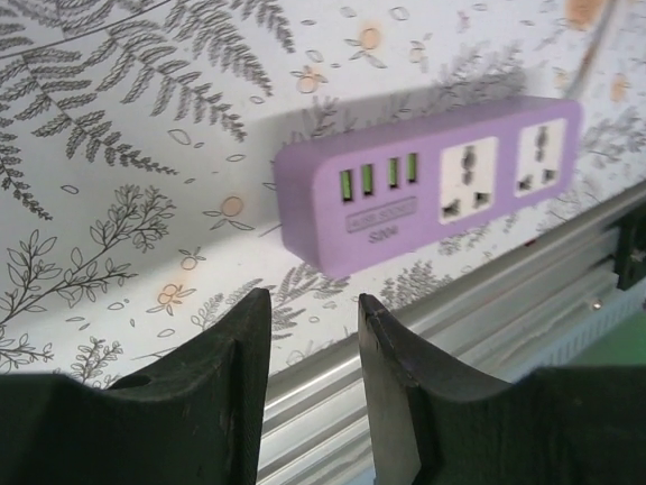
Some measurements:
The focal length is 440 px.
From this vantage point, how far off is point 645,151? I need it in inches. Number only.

13.0

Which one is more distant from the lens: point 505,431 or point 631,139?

point 631,139

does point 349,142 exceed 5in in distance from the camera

yes

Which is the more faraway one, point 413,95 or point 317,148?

point 413,95

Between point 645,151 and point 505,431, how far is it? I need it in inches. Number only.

14.8

